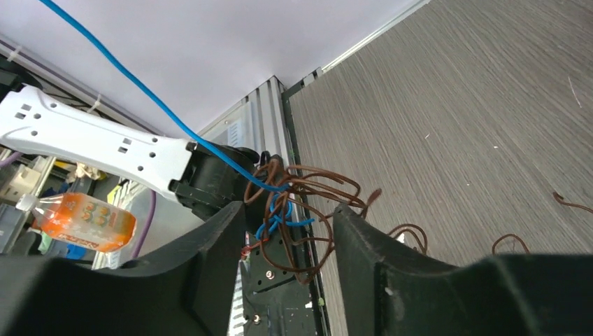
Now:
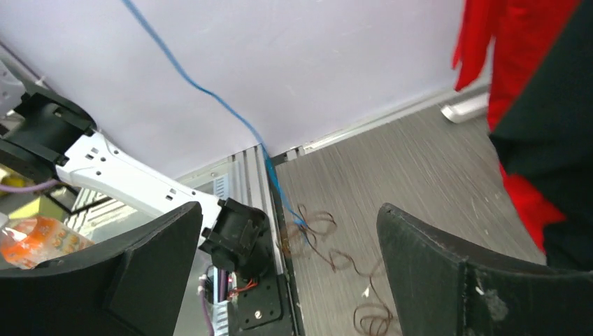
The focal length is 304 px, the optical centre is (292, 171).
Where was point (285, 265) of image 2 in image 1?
[304, 215]
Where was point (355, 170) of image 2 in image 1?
[383, 79]
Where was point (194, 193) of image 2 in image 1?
[155, 140]
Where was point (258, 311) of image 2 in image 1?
[269, 271]
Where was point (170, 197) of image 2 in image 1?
[124, 149]
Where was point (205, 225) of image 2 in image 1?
[172, 178]
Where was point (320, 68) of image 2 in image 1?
out of view
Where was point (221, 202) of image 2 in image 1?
[190, 146]
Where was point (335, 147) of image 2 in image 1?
[357, 56]
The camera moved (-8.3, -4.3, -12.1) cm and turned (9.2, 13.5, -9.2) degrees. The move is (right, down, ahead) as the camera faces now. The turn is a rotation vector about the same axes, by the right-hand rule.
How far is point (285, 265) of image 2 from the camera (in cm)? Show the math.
In image 1: (304, 215)
Lens distortion: small
Corrected for the turn = (304, 215) rotated by (-9.2, -13.5, 9.2) degrees = (219, 264)
Shift in x = 219 - 285 = -66 px
Pixels from centre = 219 - 292 = -73 px
Depth = (focal length * move right - pixels from centre * move ahead) / shift = (304 * (-8.3) - (-73) * (-12.1)) / (-66) = (-2523.2 - 883.3) / (-66) = -3406.5 / (-66) = 51.6 cm
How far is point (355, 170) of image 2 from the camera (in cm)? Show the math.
In image 1: (383, 79)
Lens distortion: small
Corrected for the turn = (383, 79) rotated by (-9.2, -13.5, 9.2) degrees = (316, 142)
Shift in x = 316 - 355 = -39 px
Pixels from centre = 316 - 292 = 24 px
Depth = (focal length * move right - pixels from centre * move ahead) / shift = (304 * (-8.3) - 24 * (-12.1)) / (-39) = (-2523.2 - (-290.4)) / (-39) = -2232.8 / (-39) = 57.3 cm
